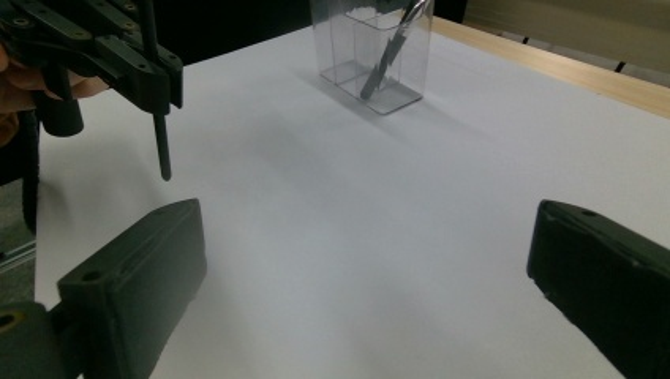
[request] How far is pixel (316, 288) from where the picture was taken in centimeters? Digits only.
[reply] 22
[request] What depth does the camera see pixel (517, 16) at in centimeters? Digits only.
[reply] 137
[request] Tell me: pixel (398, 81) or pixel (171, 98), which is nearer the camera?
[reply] pixel (171, 98)
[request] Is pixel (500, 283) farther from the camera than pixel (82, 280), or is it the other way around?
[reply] pixel (500, 283)
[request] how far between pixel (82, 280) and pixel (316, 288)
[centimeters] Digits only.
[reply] 17
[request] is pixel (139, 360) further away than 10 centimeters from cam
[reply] no
